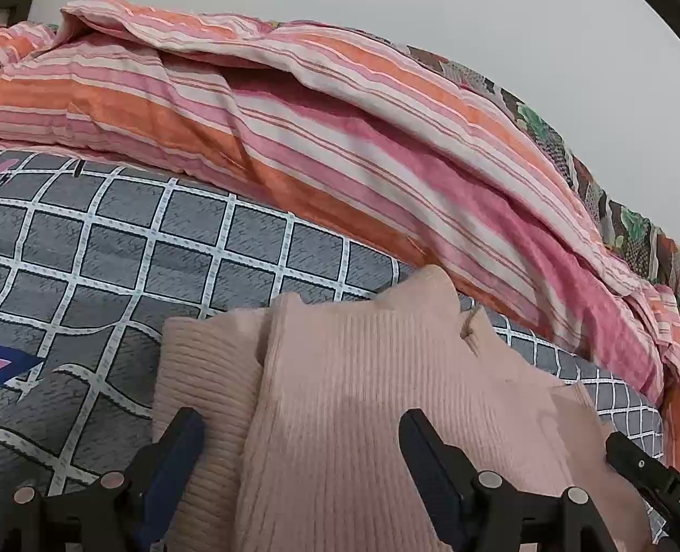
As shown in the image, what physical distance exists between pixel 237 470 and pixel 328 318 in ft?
0.308

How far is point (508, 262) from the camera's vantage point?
290 mm

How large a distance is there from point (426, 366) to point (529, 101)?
0.491m

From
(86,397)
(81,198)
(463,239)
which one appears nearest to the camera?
(86,397)

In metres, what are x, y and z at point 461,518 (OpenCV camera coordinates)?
(0.032, 0.057, 0.061)

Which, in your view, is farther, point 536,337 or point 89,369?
point 536,337

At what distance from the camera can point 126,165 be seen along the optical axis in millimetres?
248

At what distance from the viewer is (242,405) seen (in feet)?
0.377

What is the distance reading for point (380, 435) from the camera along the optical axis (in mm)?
127

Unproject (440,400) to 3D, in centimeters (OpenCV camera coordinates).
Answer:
(5.2, 6.1, 15.4)

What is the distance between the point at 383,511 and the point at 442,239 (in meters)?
0.226

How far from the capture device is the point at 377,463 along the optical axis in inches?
4.60

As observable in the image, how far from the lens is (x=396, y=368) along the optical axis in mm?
157

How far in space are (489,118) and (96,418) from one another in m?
0.383

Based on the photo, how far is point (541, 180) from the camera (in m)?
0.280

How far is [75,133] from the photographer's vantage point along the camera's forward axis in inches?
8.71

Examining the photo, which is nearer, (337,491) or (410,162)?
(337,491)

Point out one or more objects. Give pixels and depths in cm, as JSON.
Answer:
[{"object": "folded-in ribbed sleeve", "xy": [204, 384], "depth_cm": 11.6}, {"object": "pink ribbed sweater", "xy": [361, 438], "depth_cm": 12.4}, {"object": "grey checked bedspread", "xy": [102, 255], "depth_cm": 15.5}, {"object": "striped pink-and-orange quilt", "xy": [307, 131], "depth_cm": 24.6}]
